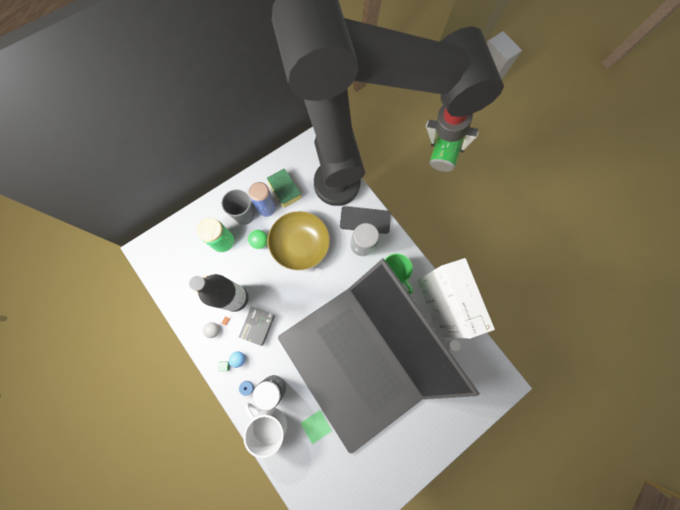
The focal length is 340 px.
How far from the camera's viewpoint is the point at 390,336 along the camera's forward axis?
0.900m

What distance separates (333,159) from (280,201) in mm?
272

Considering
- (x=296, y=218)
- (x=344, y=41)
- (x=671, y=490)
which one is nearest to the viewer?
(x=344, y=41)

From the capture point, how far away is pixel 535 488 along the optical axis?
5.671ft

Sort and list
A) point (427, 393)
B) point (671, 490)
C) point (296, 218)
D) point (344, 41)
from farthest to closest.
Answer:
point (671, 490) > point (296, 218) > point (427, 393) > point (344, 41)

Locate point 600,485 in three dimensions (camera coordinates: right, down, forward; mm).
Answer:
(1326, 1174, 1746)

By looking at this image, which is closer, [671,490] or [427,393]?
[427,393]

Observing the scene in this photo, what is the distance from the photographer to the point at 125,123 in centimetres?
68.2

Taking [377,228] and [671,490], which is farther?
[671,490]

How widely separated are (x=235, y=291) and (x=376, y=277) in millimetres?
338

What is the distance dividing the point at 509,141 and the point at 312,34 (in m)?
2.073

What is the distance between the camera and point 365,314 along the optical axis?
3.132ft

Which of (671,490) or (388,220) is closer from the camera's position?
(388,220)

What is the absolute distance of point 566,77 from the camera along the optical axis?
229.4 cm

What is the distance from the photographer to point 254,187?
0.895 m

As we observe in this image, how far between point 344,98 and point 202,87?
12.86 inches

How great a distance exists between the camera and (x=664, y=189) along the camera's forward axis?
214.4cm

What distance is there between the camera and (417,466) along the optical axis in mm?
889

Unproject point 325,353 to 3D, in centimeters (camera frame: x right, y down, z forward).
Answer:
(-4.0, 26.6, 92.9)

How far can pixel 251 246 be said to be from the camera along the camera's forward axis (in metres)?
0.996

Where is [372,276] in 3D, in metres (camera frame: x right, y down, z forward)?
(0.080, 0.053, 0.842)

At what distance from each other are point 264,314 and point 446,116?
675mm

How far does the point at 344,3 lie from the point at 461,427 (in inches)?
103.00
